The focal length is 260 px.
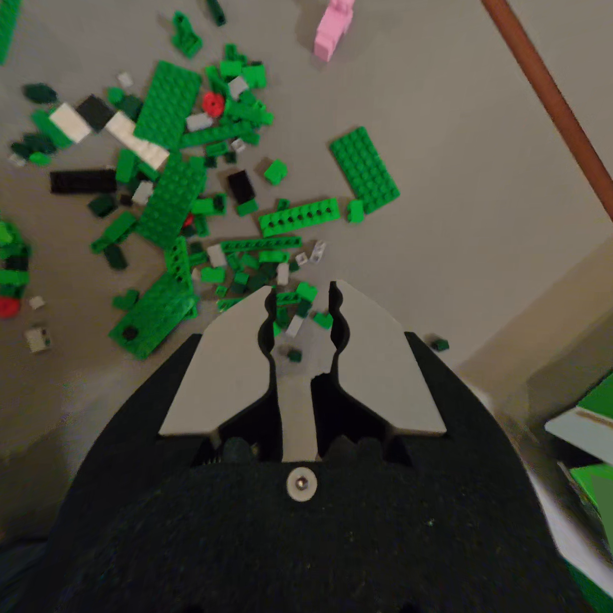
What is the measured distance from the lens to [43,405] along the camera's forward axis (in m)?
0.202

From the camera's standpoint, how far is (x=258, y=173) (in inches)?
8.25

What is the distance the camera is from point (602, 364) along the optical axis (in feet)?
0.778

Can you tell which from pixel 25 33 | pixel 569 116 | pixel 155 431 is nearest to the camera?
pixel 155 431

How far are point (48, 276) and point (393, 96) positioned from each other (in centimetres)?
31.3

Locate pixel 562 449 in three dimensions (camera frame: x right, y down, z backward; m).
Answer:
(0.236, 0.132, -0.237)

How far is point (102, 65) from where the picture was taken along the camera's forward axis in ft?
0.649

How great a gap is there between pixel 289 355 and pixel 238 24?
0.874ft

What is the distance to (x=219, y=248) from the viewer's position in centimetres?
20.1

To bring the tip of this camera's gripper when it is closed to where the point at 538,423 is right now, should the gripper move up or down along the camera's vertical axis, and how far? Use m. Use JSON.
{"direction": "down", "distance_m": 0.116}

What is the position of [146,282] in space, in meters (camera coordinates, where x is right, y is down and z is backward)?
(-0.128, -0.019, -0.205)

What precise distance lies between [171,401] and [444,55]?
0.319m

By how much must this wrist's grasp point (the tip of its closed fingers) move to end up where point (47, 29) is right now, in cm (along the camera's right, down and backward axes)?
(-19.4, -19.9, -5.0)

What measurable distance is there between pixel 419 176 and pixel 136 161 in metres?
0.229

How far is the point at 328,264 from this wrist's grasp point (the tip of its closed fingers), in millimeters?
79

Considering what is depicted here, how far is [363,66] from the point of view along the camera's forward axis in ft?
0.698

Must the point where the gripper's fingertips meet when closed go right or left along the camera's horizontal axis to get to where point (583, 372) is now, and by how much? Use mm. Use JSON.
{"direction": "right", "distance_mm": 256}

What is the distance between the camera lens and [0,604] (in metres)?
0.195

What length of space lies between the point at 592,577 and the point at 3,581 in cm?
50.9

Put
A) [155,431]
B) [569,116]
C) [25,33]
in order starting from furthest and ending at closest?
1. [569,116]
2. [25,33]
3. [155,431]

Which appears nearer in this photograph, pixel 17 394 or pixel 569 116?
pixel 17 394

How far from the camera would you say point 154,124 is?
193 mm

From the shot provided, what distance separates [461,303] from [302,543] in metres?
0.233

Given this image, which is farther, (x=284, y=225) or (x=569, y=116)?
(x=569, y=116)

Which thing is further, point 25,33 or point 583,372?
point 583,372

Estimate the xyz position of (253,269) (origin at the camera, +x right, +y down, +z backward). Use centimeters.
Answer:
(-4.4, -3.1, -21.2)

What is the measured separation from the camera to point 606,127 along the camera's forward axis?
229 millimetres
